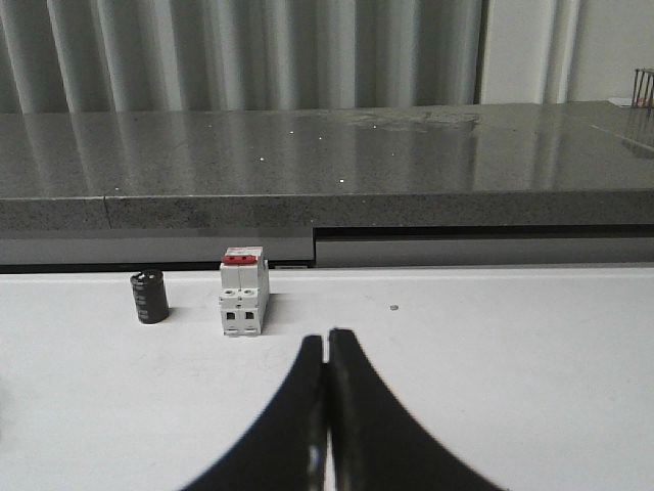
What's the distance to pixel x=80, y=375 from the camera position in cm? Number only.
43.2
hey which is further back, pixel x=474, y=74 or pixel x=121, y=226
pixel x=474, y=74
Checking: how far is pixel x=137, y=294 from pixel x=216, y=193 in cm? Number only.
14.1
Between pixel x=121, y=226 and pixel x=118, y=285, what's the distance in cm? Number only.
6.8
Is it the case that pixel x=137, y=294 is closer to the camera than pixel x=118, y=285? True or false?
true
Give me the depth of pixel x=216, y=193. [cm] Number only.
56.5
